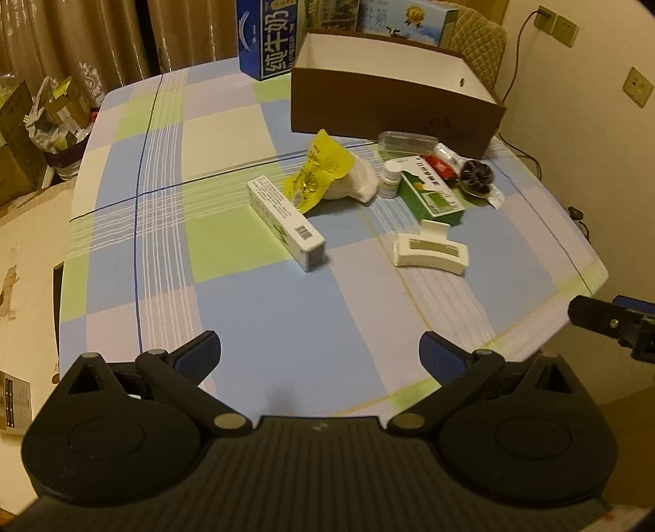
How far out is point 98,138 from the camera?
0.453 metres

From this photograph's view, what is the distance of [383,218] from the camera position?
381 mm

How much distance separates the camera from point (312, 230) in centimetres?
31.2

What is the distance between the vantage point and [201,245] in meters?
0.340

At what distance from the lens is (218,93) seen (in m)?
0.538

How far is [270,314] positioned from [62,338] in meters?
0.259

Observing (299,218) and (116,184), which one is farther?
(116,184)

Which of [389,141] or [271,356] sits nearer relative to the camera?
[271,356]

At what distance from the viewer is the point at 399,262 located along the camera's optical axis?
332 millimetres

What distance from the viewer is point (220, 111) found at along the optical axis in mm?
499

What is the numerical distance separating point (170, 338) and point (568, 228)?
2.001 feet

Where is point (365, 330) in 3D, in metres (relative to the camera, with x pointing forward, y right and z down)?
(0.295, 0.045, 0.070)

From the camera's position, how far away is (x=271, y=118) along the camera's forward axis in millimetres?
490

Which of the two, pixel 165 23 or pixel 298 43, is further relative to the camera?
pixel 165 23

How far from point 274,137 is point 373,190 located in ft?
0.626

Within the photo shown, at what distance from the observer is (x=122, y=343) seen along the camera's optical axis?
26.5cm

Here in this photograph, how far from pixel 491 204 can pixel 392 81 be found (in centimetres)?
23.5

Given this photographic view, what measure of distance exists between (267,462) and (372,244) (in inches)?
12.65

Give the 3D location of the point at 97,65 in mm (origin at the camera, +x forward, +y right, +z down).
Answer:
(1039, -1180, -1033)

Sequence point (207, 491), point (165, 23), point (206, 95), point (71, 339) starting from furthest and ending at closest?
1. point (165, 23)
2. point (206, 95)
3. point (71, 339)
4. point (207, 491)

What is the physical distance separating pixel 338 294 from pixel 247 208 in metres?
0.162

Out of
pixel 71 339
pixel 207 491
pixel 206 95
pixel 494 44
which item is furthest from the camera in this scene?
pixel 494 44

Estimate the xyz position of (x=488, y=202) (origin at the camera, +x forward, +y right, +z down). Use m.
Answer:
(0.414, 0.259, -0.088)
